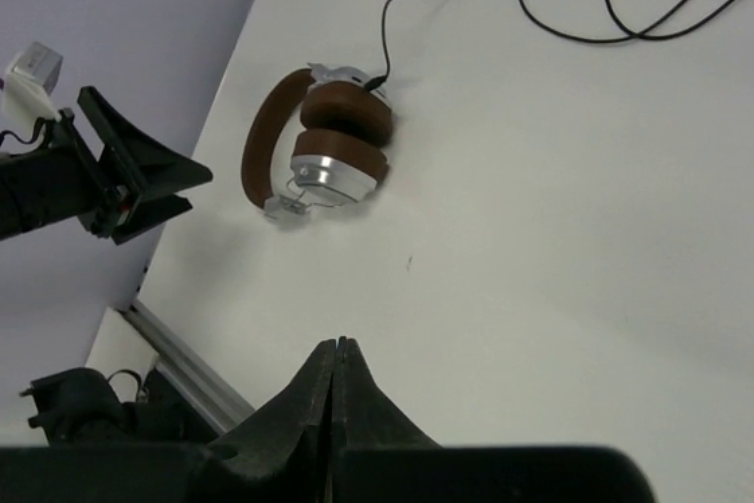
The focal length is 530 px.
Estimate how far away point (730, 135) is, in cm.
29.2
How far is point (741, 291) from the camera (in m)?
0.27
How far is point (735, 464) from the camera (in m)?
0.26
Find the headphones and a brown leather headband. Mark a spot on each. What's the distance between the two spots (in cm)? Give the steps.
Headphones: at (338, 163), depth ≈ 42.3 cm
Brown leather headband: at (278, 106), depth ≈ 56.9 cm
Gap across the image ≈ 11.6 cm
Depth gap = 56.9 − 42.3 = 14.6 cm
Straight-line distance = √(gap across the image² + depth gap²) = √(11.6² + 14.6²) = 18.6 cm
